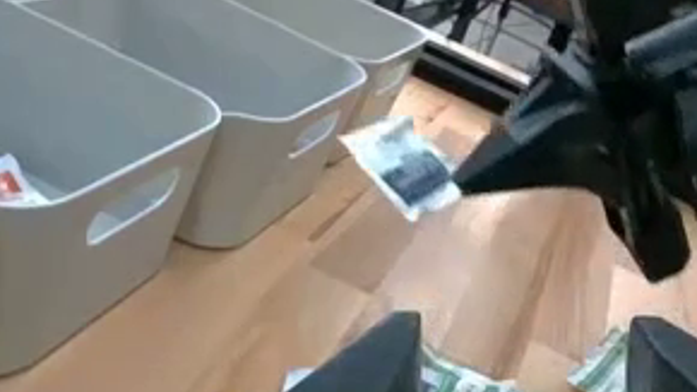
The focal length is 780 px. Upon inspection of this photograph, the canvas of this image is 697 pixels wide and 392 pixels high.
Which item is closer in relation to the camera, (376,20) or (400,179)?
(400,179)

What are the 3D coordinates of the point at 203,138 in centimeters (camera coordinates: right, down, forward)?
(-5.9, -2.4, 33.9)

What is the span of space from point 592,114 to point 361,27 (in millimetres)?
284

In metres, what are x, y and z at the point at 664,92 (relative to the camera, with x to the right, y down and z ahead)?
(0.143, -0.047, 0.338)

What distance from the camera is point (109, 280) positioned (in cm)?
32.6

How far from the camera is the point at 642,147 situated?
361 millimetres

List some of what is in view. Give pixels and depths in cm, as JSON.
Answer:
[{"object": "packet", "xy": [400, 169], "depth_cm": 36.8}]

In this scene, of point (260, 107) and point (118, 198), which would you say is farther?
point (260, 107)

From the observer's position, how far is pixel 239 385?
0.327m

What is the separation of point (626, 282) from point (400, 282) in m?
0.187

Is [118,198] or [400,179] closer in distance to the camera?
[118,198]

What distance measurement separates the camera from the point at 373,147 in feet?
1.214

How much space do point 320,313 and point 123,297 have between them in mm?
92

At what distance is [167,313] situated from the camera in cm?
35.3

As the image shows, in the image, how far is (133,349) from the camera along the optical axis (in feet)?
1.074

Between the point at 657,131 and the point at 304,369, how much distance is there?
7.73 inches

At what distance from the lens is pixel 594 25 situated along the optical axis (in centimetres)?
32.4

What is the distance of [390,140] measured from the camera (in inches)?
14.88
